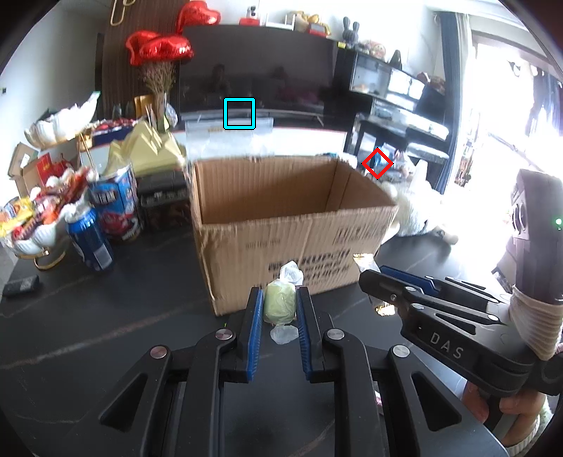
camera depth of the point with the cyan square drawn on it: 1.41 m.
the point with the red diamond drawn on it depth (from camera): 0.59 m.
